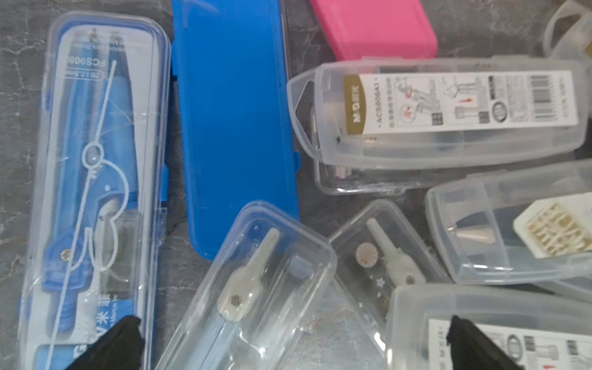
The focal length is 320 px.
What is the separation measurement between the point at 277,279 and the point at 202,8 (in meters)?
0.117

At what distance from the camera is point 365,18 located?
0.148 metres

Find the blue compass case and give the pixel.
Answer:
[96, 190]

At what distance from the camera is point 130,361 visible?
0.098 meters

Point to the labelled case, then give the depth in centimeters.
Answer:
(455, 110), 13.1 centimeters

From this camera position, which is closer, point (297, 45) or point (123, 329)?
point (123, 329)

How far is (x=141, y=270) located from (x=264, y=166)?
0.068 m

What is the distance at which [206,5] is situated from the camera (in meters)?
0.139

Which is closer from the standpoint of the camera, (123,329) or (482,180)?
(123,329)

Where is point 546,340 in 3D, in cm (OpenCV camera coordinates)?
(9.7, 5.6, 13.2)

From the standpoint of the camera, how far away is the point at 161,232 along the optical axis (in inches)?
5.90

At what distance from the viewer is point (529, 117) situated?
0.135m

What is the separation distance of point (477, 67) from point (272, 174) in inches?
3.80

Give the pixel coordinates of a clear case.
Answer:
[241, 314]

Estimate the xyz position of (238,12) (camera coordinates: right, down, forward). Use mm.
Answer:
(-27, -75, 141)

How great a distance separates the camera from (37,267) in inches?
5.39

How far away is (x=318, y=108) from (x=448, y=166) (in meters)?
0.060

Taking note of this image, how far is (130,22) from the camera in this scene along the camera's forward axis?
139mm

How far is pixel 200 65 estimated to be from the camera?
0.459 ft
